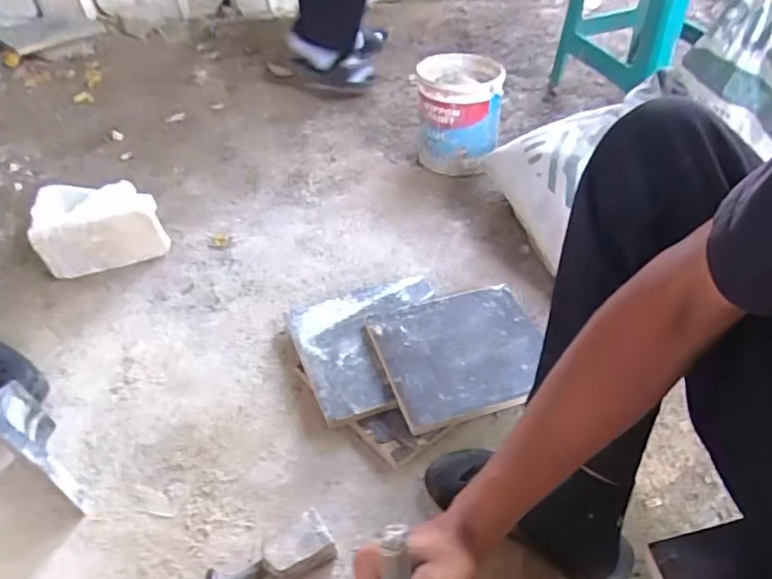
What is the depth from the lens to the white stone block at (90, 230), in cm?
106.9
